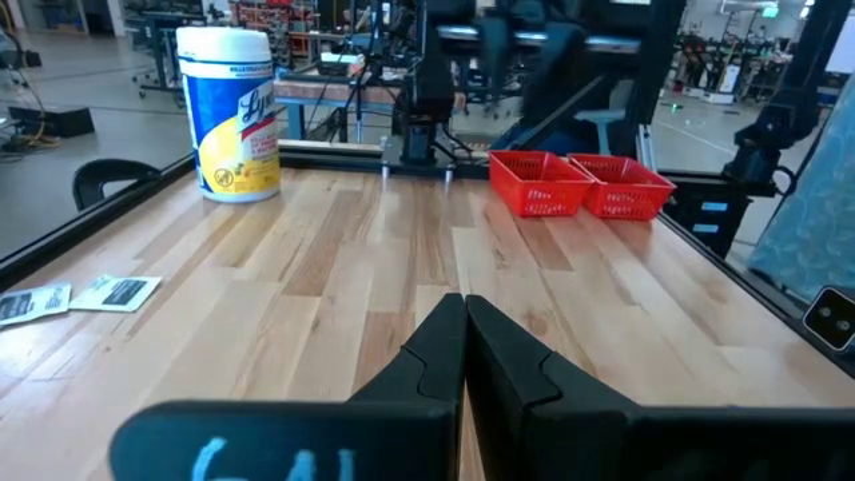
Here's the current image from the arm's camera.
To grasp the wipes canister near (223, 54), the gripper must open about 4.1 inches.
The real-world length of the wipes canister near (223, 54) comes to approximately 8.2 inches.
